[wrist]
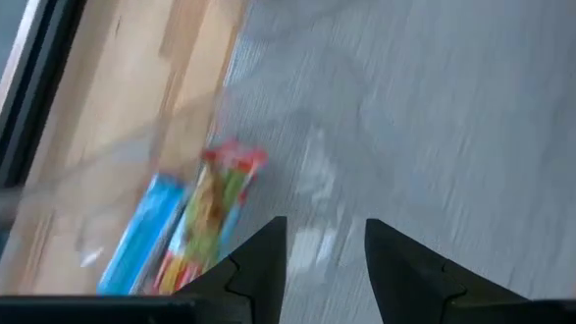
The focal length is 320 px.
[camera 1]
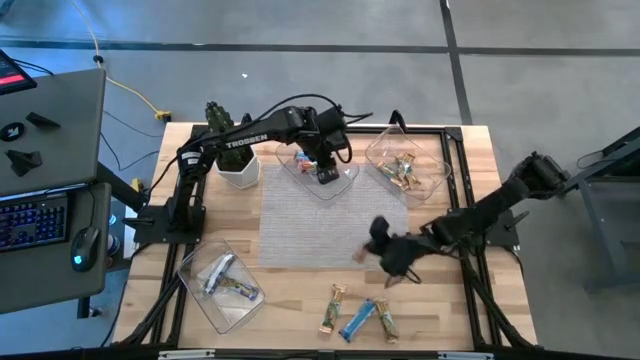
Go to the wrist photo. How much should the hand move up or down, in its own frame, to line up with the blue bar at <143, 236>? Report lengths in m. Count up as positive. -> -0.065
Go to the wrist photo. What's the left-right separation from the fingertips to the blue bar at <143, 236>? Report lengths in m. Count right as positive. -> -0.130
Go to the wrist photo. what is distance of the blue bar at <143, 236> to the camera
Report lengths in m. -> 0.237
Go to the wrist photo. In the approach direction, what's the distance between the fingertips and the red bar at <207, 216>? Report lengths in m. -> 0.113
